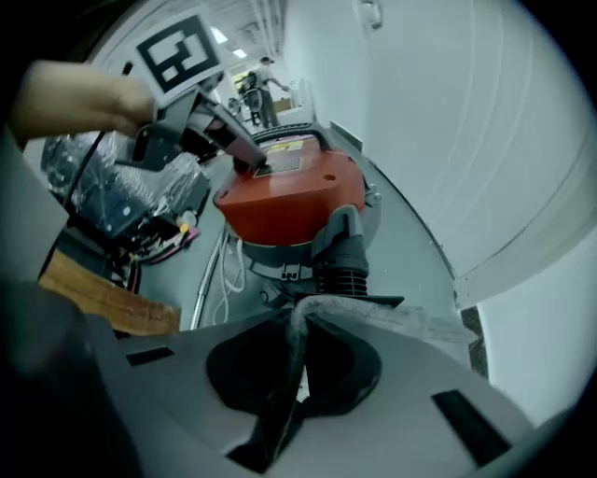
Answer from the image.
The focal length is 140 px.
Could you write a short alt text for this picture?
A fisheye view from a gripper shows a machine with a red top on the floor beside a white wall, with people in the background.
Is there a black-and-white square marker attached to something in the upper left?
Yes, a black-and-white square marker is visible there.
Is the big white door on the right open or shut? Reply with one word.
Shut
depth from camera for the spot at pixel 176,283
[cm]
57.7 centimetres.
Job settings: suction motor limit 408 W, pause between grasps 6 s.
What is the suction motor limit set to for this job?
The suction motor limit is set to 408 W.
